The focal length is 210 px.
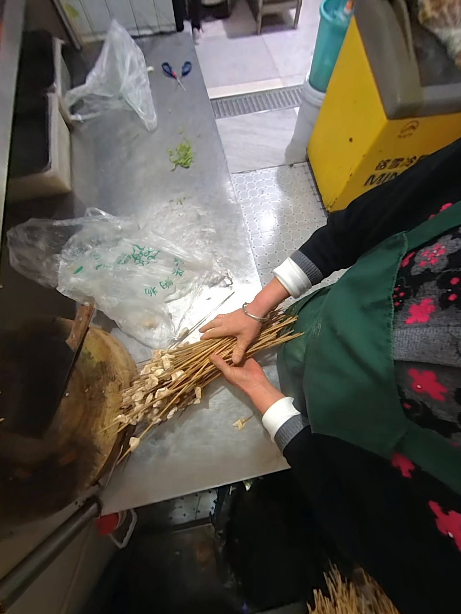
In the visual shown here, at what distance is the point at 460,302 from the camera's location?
16.7 centimetres

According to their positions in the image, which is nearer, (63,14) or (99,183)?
(99,183)

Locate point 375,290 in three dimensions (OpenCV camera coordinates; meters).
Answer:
(0.169, -0.019, 0.246)

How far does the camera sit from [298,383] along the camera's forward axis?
1.343 feet

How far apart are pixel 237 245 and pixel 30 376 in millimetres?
634

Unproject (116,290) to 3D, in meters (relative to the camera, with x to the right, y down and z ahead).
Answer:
(-0.277, -0.039, 0.513)

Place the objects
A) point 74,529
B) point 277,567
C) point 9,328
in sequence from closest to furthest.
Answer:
1. point 74,529
2. point 9,328
3. point 277,567

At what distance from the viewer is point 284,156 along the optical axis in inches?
67.93

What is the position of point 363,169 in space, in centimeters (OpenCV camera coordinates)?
(75.3, -77.7, 120.1)

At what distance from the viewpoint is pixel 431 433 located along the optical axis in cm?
16.5

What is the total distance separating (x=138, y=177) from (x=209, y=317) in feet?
1.918

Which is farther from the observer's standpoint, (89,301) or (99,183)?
(99,183)

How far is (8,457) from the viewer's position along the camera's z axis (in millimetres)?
445

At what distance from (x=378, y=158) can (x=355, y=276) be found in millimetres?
1304

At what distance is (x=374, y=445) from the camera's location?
19.3cm

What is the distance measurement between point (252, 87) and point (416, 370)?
266.3 cm

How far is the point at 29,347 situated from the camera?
0.514 metres

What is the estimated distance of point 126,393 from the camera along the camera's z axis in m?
0.442

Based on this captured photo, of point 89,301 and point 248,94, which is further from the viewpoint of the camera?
point 248,94

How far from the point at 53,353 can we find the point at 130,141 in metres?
0.792

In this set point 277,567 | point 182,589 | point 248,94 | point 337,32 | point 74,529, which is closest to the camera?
point 74,529

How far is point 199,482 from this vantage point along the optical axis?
49.1 cm

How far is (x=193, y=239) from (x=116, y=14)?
1129 mm
